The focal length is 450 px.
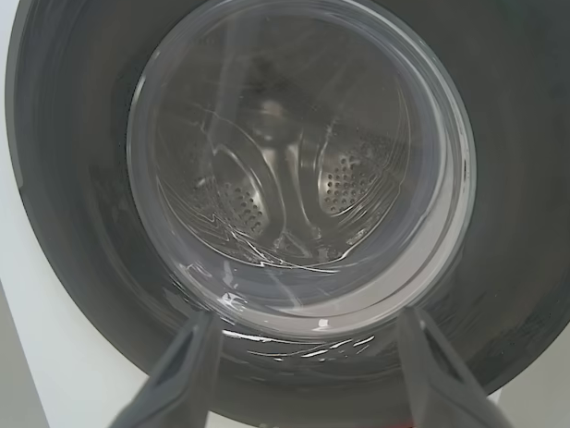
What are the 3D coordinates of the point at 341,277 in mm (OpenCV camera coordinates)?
(63, 71, 493)

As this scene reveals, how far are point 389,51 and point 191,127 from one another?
0.195 meters

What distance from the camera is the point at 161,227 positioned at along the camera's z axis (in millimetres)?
458

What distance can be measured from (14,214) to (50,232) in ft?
0.168

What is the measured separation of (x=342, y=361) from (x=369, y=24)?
12.48 inches

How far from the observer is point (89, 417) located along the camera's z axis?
533 millimetres

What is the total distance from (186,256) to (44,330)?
0.175 m

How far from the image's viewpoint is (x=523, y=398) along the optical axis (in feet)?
2.524

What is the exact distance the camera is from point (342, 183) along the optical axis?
48.0 cm

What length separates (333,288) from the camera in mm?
485

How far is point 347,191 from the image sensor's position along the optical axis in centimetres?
48.2

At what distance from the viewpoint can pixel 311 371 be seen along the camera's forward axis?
0.449 m

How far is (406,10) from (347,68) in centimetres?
7.1

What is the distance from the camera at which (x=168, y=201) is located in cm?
45.8

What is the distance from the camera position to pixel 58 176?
400 mm

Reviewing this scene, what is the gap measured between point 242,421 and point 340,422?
96 mm

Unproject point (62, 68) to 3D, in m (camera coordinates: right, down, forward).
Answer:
(-0.174, -0.113, 0.369)

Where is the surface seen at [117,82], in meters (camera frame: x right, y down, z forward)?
(-0.139, -0.109, 0.394)
